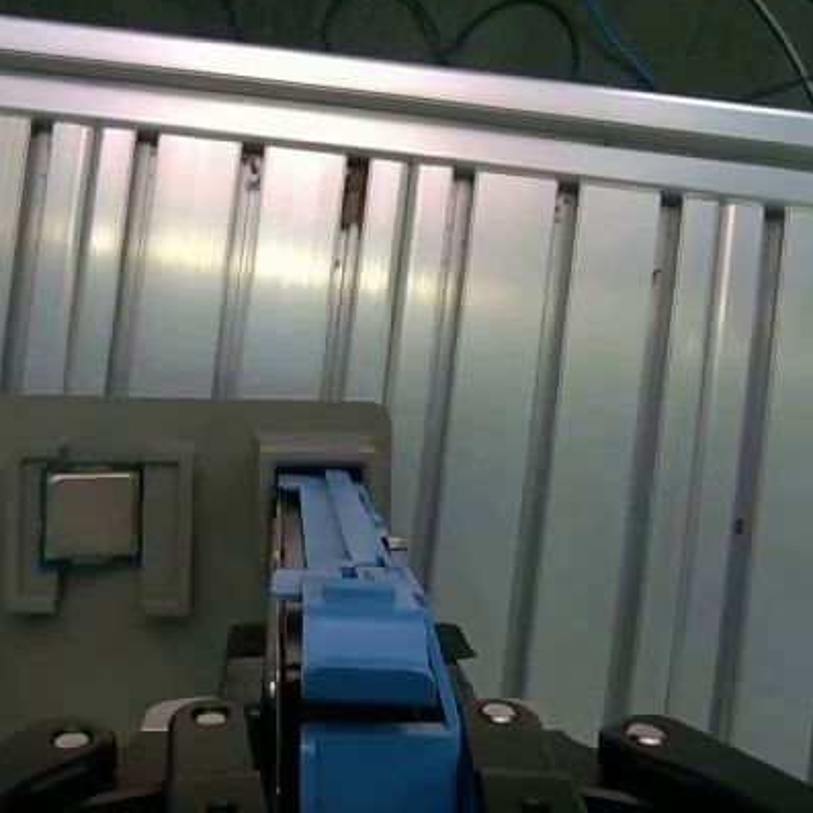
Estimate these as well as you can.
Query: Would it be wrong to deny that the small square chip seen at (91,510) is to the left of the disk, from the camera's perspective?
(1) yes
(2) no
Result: 1
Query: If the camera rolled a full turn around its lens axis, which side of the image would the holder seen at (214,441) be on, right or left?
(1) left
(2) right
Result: 1
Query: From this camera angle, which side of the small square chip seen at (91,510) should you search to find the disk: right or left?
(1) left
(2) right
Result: 2
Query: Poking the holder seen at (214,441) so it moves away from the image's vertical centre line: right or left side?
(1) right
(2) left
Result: 1
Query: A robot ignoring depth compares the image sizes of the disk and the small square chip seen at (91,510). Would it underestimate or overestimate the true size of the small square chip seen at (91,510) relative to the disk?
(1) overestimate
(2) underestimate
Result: 2
